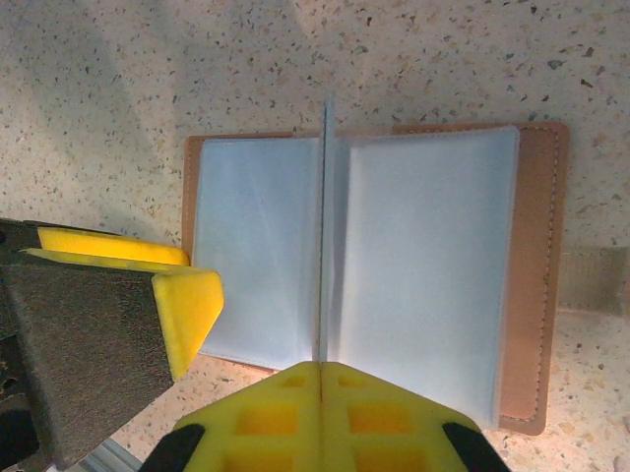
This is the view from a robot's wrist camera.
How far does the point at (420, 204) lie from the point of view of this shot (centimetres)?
13.9 centimeters
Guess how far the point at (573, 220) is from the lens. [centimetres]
12.7 centimeters
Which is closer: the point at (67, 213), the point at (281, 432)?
the point at (281, 432)
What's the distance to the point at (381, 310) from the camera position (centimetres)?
14.4 centimeters
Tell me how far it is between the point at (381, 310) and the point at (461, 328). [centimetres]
2.8 centimeters
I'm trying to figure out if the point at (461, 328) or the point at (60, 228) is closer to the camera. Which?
the point at (461, 328)
